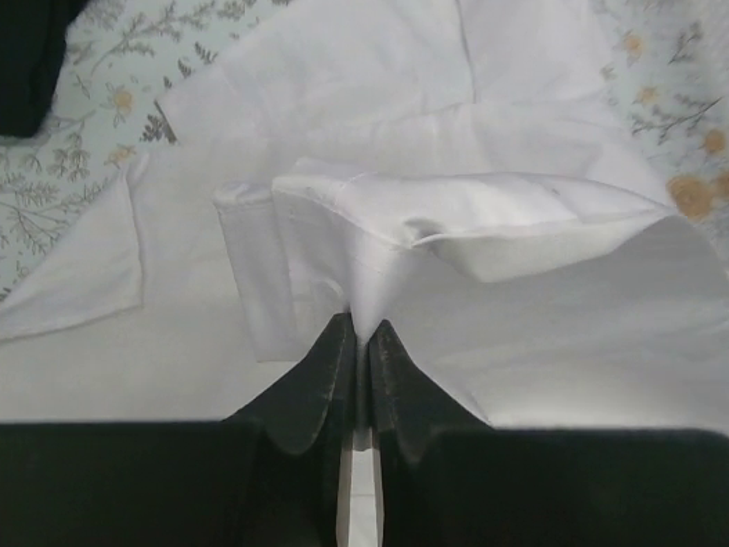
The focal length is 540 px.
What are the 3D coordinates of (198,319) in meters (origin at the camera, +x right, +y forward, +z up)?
(-0.121, 0.396, -0.033)

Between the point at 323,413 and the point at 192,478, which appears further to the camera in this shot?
the point at 323,413

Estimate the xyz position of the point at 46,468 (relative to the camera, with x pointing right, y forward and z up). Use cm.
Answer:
(-1.9, 3.2, -1.2)

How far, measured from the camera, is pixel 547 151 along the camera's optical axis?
1.395ft

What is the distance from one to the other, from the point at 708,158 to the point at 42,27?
0.525 m

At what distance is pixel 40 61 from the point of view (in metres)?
0.390

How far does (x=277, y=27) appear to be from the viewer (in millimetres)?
427

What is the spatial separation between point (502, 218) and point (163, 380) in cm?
30.5

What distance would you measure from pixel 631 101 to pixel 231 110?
0.324 metres

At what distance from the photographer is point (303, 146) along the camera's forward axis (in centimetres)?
41.6

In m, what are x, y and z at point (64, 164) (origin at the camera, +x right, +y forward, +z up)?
(-0.226, 0.405, 0.082)

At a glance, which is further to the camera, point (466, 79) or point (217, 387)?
point (466, 79)

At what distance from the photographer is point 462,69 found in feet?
1.421

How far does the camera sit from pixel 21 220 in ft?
1.303

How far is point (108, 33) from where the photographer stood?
0.420 metres

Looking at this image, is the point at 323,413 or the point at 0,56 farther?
the point at 0,56

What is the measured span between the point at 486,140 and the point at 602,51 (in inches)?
5.03

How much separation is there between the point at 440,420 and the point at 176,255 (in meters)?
0.356

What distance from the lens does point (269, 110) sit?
418 millimetres

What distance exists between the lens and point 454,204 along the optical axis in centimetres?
16.0

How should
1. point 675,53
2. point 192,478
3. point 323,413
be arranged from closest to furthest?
point 192,478, point 323,413, point 675,53

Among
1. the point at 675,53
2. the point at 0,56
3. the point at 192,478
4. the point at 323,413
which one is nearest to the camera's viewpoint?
the point at 192,478

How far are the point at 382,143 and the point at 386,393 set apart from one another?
0.355 m
